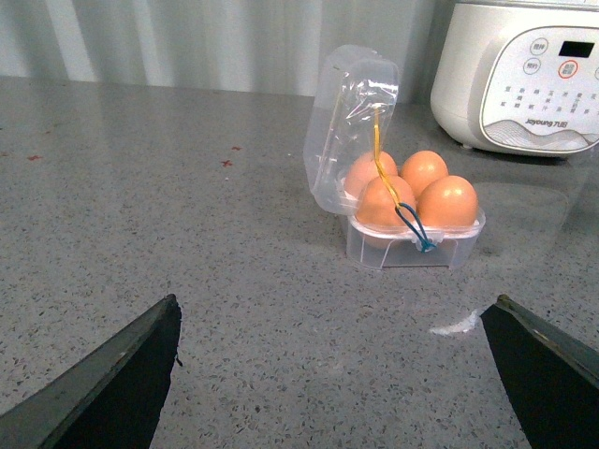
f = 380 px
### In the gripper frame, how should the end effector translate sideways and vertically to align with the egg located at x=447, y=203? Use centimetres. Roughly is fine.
Right: 9 cm and down: 4 cm.

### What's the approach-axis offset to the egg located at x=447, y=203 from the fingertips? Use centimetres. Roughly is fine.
15 cm.

